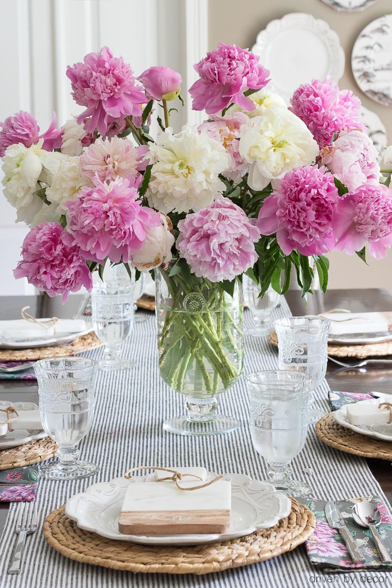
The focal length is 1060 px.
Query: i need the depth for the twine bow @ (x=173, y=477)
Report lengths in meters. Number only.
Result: 1.37
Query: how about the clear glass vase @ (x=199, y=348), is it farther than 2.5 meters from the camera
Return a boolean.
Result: false
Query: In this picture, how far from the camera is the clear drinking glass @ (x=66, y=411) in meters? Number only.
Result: 1.51
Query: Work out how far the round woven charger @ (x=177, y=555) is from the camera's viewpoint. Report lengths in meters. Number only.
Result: 1.24
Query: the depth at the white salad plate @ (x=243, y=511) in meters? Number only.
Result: 1.33
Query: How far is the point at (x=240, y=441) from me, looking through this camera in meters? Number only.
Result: 1.66
